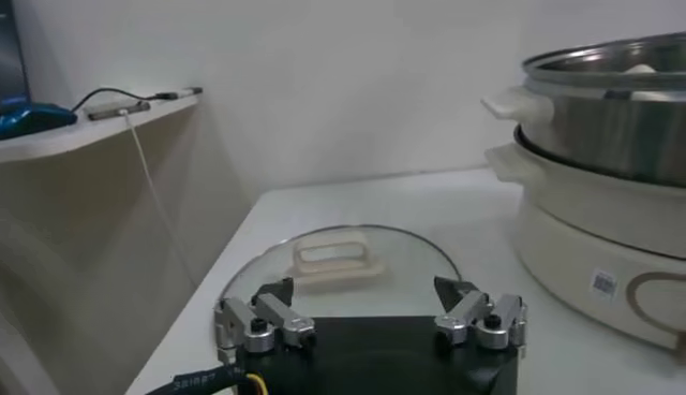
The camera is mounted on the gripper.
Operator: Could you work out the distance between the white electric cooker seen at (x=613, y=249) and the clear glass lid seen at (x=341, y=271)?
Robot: roughly 0.251m
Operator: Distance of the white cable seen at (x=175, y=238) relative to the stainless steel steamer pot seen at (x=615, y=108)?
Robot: roughly 0.837m
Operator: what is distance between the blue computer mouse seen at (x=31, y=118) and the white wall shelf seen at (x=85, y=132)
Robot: roughly 0.085m
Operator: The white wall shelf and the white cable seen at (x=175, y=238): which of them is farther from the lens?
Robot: the white cable
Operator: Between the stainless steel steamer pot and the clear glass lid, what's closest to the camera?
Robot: the stainless steel steamer pot
